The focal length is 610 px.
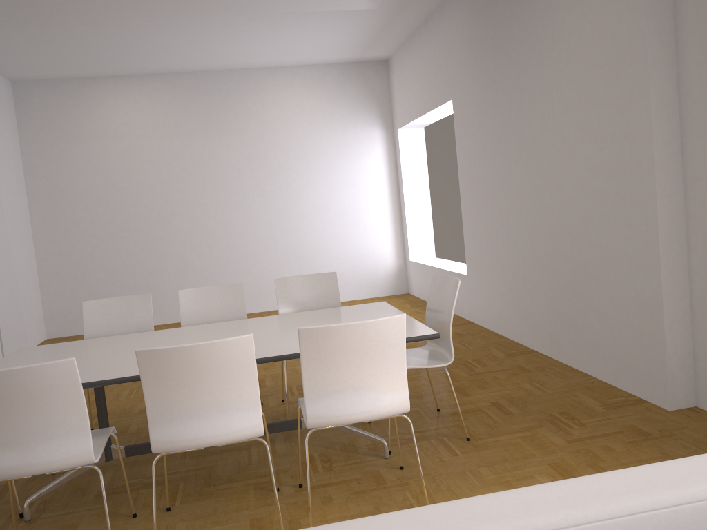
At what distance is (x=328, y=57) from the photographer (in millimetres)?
8555

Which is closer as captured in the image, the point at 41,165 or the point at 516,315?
the point at 516,315

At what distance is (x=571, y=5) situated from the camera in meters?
4.23

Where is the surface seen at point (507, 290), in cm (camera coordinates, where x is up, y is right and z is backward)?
(-36, 146, -578)

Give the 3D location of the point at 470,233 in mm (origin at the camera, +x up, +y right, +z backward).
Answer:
(199, 1254, -6558)

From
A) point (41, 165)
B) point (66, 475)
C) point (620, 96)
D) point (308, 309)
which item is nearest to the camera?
point (66, 475)

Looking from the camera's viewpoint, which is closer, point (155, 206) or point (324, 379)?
point (324, 379)

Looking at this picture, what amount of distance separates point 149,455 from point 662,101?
12.3 feet

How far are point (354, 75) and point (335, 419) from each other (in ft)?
23.4

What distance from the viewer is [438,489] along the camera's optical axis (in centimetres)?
298

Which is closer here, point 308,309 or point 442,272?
point 308,309

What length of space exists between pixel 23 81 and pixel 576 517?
904 centimetres

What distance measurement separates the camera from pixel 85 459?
8.27ft

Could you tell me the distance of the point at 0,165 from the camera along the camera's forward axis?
7463 mm

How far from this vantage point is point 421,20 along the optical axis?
23.7 feet

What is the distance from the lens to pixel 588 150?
422 cm

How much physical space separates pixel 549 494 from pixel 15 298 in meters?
7.77

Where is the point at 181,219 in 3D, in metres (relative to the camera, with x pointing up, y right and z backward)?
(0.47, -2.44, -8.67)

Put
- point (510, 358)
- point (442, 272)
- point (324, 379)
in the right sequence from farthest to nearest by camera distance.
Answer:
point (442, 272), point (510, 358), point (324, 379)

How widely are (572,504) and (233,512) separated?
89.2 inches

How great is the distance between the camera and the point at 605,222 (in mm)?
4113

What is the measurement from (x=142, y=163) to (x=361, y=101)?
3.25 metres

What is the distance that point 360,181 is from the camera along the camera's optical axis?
911 cm
